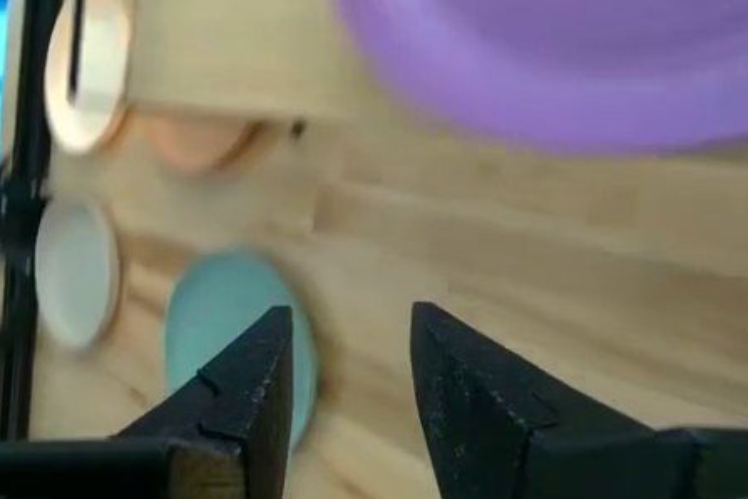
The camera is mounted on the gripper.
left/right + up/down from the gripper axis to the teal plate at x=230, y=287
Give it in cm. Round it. 7 cm to the left, 16 cm down.
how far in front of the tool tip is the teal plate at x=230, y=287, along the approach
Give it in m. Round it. 0.34 m.
